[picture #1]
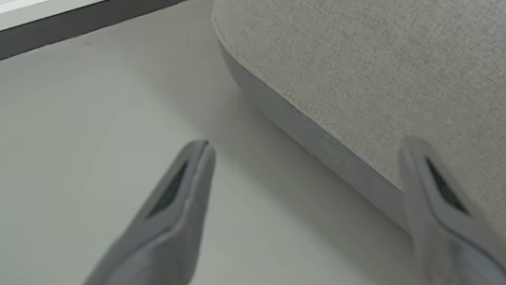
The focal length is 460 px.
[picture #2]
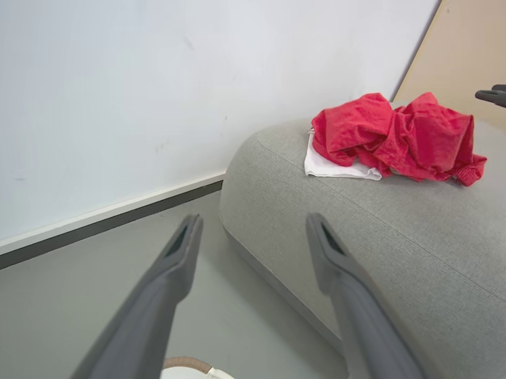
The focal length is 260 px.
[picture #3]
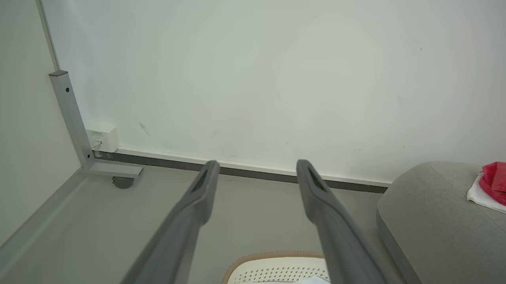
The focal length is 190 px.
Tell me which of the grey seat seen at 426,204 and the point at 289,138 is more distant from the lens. The point at 289,138.
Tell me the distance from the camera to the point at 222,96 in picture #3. 65.4 centimeters.
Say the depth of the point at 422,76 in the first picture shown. 34.5 centimeters.
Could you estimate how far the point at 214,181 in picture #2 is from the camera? 83.9 centimeters.
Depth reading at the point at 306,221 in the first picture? 50.7 centimeters.
